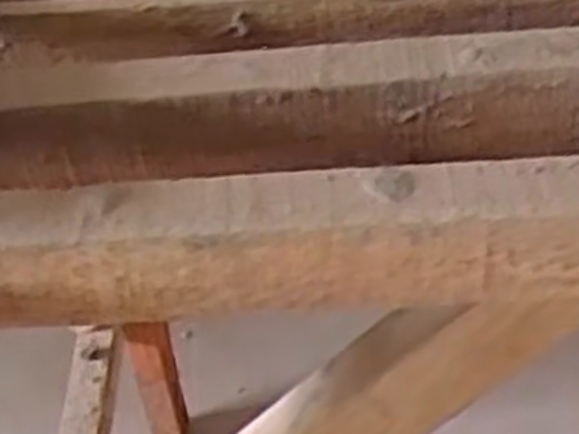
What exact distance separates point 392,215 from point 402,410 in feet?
0.559

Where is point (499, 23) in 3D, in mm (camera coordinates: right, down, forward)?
(116, -107, 568)

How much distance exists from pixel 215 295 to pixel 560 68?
0.640 ft

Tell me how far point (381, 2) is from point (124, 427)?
31.60 inches

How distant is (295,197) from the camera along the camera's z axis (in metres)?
0.467

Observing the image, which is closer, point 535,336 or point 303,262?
point 303,262

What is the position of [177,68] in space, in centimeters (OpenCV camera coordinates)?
(-5.6, -7.4, 52.3)

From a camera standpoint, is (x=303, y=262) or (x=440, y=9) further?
(x=440, y=9)

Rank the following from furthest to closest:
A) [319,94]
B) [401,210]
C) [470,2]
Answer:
[470,2]
[319,94]
[401,210]

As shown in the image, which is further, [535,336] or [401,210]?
[535,336]

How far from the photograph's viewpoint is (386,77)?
49.6 cm

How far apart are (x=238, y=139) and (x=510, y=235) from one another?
0.147m

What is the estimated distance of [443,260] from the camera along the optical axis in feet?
1.518

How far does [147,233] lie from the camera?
0.455 metres

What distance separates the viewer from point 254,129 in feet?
1.699

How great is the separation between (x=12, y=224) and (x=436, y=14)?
0.253 metres

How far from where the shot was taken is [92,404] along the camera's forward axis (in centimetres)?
99.4

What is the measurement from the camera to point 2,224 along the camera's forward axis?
0.466 meters

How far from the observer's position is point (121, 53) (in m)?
0.592

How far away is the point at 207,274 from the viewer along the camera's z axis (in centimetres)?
47.0

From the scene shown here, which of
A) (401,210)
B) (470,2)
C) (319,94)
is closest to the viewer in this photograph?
(401,210)

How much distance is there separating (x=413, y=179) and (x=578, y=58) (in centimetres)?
10.8

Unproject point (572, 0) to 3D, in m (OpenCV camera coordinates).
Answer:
(0.154, -0.118, 0.560)
